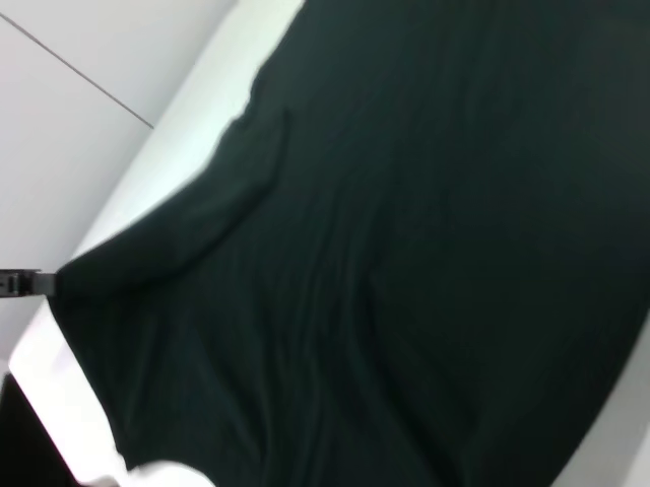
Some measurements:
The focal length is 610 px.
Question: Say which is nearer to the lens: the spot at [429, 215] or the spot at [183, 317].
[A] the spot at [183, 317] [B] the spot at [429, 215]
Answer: B

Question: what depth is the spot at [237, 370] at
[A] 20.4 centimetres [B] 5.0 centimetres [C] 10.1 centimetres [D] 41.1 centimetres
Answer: D

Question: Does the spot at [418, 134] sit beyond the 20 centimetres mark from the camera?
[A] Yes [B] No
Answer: A

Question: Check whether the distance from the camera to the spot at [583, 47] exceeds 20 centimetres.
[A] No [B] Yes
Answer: B

